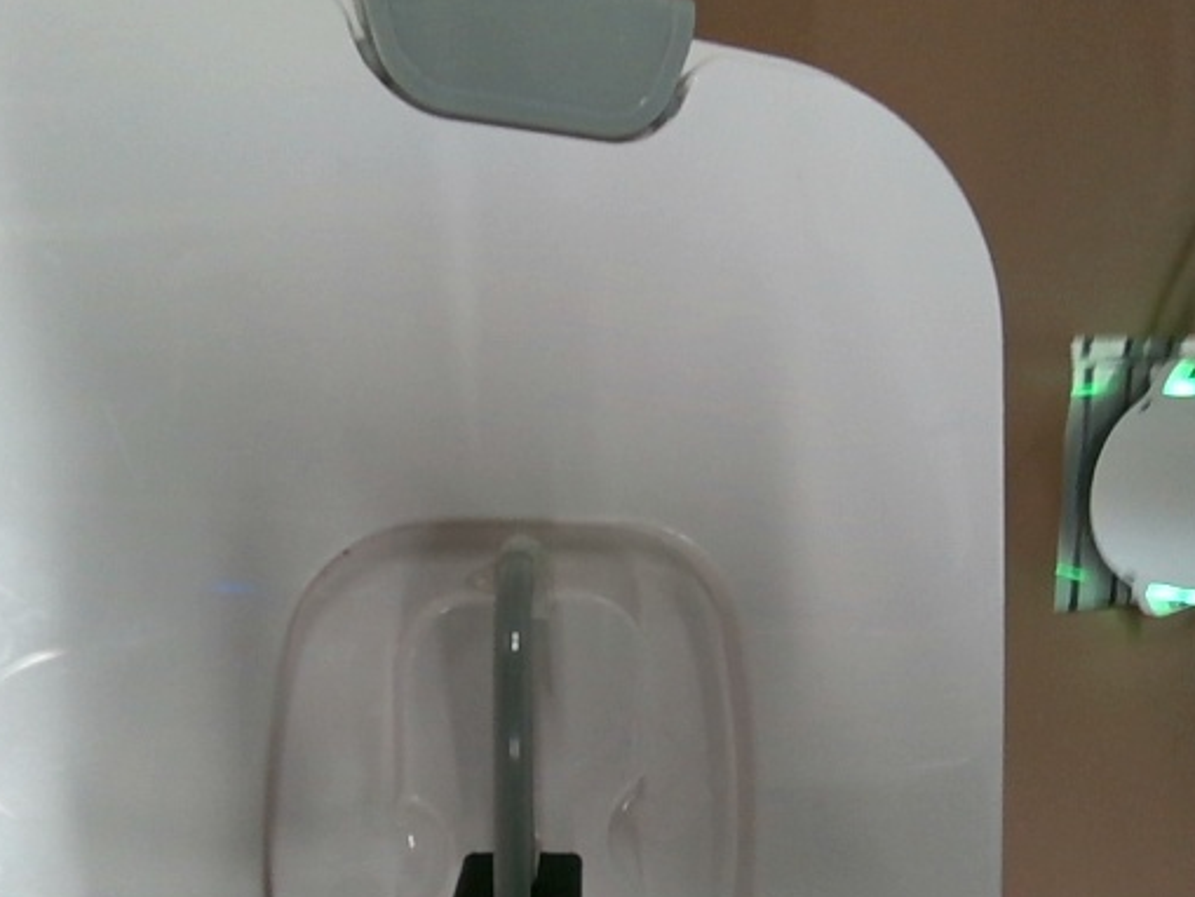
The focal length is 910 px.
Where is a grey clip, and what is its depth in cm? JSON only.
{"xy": [524, 48], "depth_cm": 18.1}
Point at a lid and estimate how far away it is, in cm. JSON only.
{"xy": [172, 461], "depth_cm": 17.6}
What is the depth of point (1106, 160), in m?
0.592
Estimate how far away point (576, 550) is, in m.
0.194
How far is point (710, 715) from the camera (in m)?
0.199
